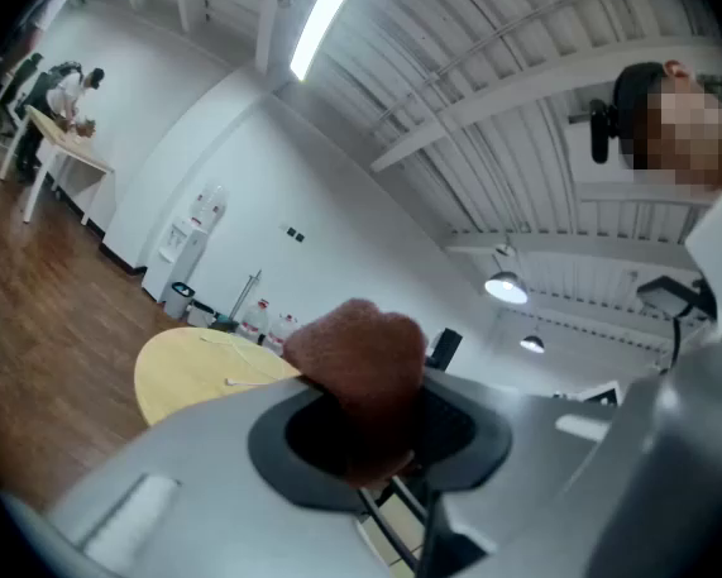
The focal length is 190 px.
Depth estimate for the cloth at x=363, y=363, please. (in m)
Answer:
0.08
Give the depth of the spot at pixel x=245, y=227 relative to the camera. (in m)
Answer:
1.82
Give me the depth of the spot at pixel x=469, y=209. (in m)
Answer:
2.28
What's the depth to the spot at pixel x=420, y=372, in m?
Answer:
0.08
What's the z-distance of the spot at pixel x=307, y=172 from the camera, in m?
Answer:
1.93
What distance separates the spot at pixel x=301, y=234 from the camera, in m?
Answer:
2.11
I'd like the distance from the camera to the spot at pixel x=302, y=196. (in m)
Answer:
2.00
